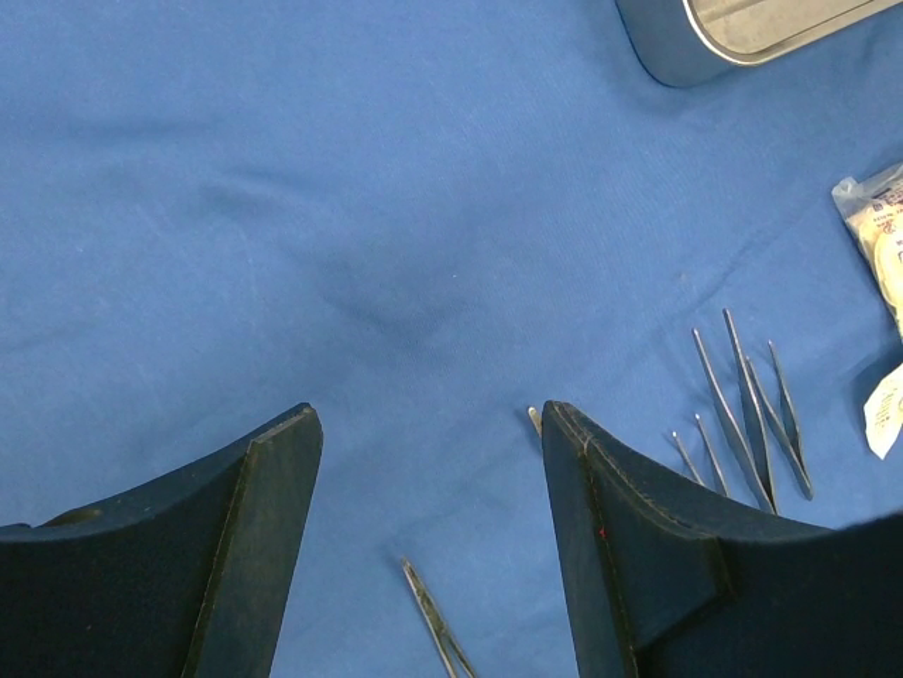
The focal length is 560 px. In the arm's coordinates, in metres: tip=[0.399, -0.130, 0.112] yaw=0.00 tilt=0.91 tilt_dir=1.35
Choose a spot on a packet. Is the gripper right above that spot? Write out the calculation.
Packet: at (869, 205)
Going straight down, the gripper lands at: (383, 391)
Error right in the picture ~ 0.257 m
Error up in the picture ~ 0.092 m
Picture right, in the arm's axes = (cos(yaw), sin(yaw)) = (cos(0.00), sin(0.00)) = (1.000, 0.000)
Picture up, in the arm's axes = (-sin(yaw), cos(yaw)) = (0.000, 1.000)
Move = error right * picture right + error up * picture up = 0.257 * (1.000, 0.000) + 0.092 * (0.000, 1.000) = (0.257, 0.092) m
Target = tip + move = (0.399, -0.130) + (0.257, 0.092) = (0.656, -0.038) m
Distance to move = sqrt(0.257**2 + 0.092**2) = 0.273 m
Lined up (within 0.02 m)? 0.273 >= 0.02, so no
